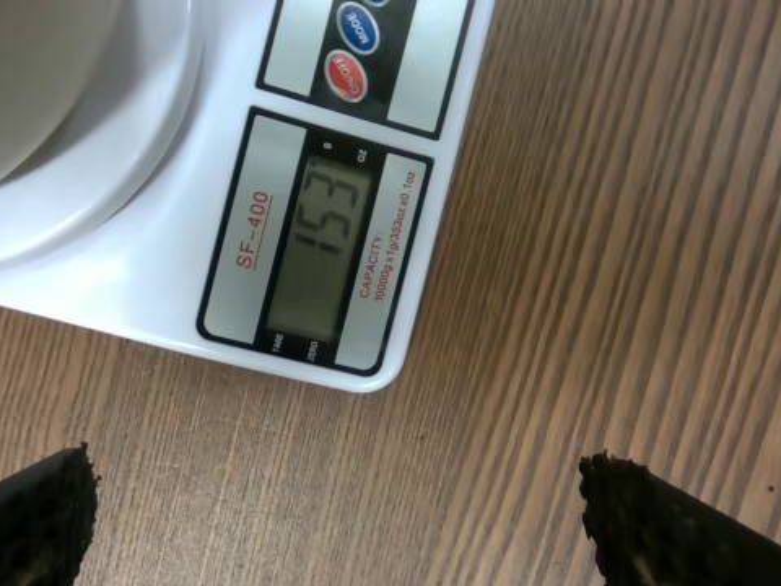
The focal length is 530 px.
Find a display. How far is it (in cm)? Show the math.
Location: (331, 202)
Opposite edges: (299, 334), (341, 163)
Size in the image = sqrt((341 - 299)^2 + (334 - 163)^2) = 176 px
Real size ≈ 5.1 cm
Distance from the camera = focal length * real size / size in the image = 530 * 5.1 / 176 = 15.4 cm
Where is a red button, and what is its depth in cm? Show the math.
Location: (345, 74)
Opposite edges: (346, 52), (346, 100)
Size in the image = 100 - 52 = 48 px
Real size ≈ 1.4 cm
Distance from the camera = focal length * real size / size in the image = 530 * 1.4 / 48 = 15.5 cm
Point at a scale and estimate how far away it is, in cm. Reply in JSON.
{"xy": [209, 227], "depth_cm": 15.0}
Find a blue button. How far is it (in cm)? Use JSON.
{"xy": [357, 25], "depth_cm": 15.2}
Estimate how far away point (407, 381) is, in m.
0.17
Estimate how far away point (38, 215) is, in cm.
13.9
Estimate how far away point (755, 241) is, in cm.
17.3
